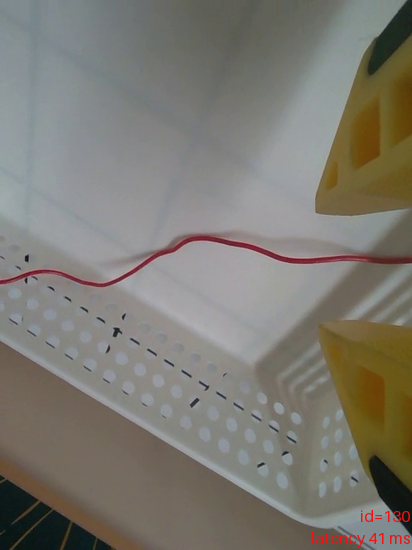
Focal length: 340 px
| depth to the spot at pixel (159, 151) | 7.4 inches |
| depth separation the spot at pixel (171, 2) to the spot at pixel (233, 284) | 3.2 inches |
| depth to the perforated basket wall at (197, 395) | 9.2 inches |
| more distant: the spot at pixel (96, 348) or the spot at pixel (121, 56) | The spot at pixel (96, 348) |
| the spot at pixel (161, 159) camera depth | 7.5 inches |
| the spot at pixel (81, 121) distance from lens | 7.7 inches |
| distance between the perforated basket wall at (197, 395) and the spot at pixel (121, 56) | 8.1 inches |
